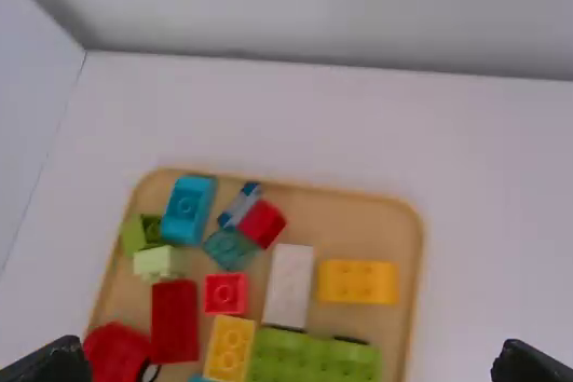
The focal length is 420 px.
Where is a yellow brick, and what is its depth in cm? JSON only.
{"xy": [357, 282], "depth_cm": 31.9}
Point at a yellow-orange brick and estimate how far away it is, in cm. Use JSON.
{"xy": [230, 350], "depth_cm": 32.1}
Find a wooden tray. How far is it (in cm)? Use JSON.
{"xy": [404, 271], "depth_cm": 33.3}
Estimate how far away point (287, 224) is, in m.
0.36
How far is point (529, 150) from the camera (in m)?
0.34
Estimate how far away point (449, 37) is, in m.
0.36
